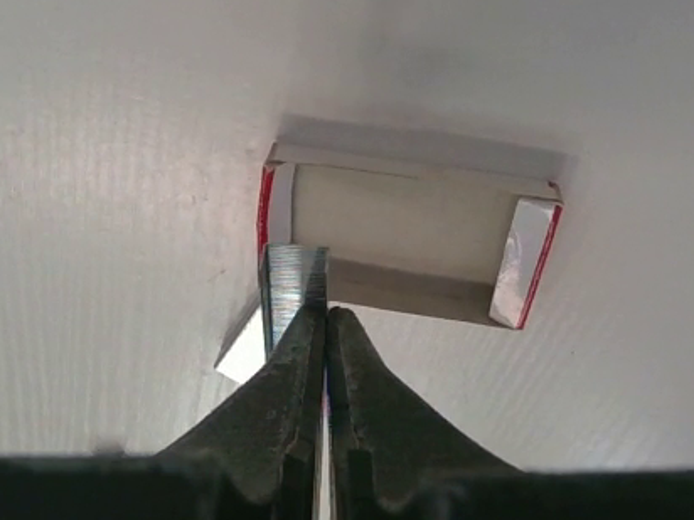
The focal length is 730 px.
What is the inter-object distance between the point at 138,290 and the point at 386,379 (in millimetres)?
121

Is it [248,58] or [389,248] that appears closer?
[248,58]

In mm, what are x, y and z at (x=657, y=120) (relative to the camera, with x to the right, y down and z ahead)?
(68, -31, 158)

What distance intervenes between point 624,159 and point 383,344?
81 millimetres

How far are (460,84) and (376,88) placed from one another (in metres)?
0.019

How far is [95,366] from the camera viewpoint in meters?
0.224

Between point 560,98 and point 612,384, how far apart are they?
0.281 feet

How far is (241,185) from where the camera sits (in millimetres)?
181

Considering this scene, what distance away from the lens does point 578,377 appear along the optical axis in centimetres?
20.1

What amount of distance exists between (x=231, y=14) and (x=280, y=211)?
0.048 m

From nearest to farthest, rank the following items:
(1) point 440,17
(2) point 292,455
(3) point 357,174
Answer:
1. (2) point 292,455
2. (1) point 440,17
3. (3) point 357,174

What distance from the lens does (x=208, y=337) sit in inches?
8.30

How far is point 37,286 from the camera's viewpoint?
20.9cm

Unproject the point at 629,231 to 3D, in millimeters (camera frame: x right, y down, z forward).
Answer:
(67, -7, 174)

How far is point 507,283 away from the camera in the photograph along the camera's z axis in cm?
17.7

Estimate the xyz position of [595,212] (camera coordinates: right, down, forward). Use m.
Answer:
(0.059, -0.011, 0.172)

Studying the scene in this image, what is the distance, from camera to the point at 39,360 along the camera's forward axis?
22.6cm

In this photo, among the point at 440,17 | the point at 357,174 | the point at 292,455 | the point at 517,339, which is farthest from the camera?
the point at 517,339

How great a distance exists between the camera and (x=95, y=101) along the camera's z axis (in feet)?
0.567

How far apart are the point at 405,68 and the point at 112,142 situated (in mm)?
75

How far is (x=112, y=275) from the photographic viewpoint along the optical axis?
0.202 metres

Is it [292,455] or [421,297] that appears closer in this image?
[292,455]

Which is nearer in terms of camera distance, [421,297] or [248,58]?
[248,58]
